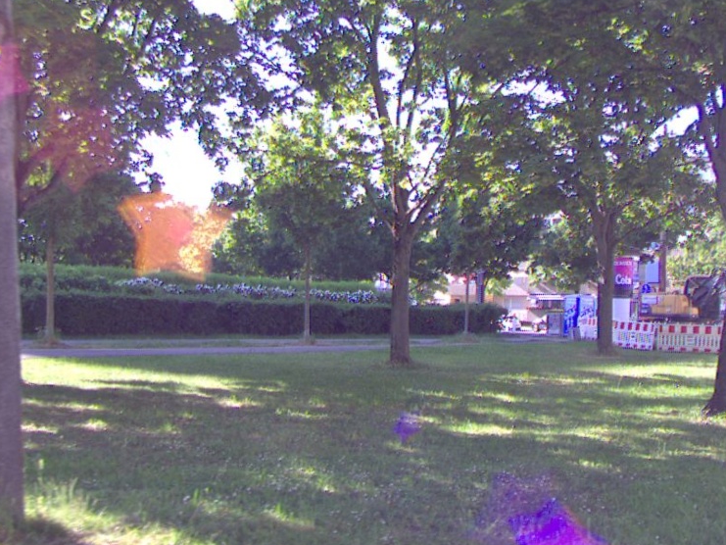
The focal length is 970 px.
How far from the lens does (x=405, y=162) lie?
61.5 ft

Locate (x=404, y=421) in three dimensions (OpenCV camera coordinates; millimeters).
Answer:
(475, 1740, 11738)

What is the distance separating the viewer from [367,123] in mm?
23354

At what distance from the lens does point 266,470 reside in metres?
7.71

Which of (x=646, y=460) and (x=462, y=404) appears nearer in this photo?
(x=646, y=460)

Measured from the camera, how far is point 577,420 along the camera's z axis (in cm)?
1220

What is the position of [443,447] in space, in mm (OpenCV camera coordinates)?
(757, 1623, 9384)

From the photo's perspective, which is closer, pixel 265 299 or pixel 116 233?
pixel 265 299

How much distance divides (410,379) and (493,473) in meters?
9.67

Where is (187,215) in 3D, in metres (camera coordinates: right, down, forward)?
(-9.58, -3.00, 52.26)

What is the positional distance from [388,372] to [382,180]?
158 inches

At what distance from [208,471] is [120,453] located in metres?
1.21

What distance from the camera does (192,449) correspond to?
8.93 metres

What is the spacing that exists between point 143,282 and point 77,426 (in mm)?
28878

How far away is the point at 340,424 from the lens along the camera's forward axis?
1098 cm

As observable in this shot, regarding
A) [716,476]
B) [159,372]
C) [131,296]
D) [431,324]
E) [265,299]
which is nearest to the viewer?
[716,476]

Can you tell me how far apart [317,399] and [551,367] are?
987 cm

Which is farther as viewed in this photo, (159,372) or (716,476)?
(159,372)

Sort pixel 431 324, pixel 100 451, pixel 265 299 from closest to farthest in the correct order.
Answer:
pixel 100 451 → pixel 265 299 → pixel 431 324

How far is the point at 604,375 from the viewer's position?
65.4 ft

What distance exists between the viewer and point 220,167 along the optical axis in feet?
75.1

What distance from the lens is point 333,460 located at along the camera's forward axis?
28.0 feet

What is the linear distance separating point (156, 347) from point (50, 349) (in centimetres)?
336
